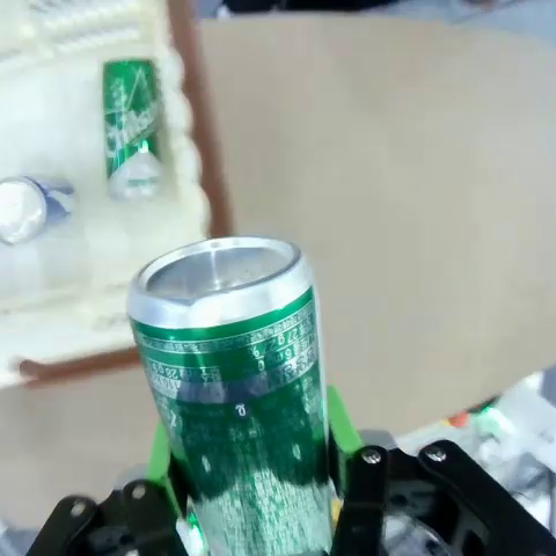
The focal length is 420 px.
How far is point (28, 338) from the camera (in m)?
0.299
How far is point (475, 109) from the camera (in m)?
0.452
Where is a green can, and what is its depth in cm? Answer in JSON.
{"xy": [222, 309], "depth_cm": 9.6}
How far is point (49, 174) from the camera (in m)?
0.392
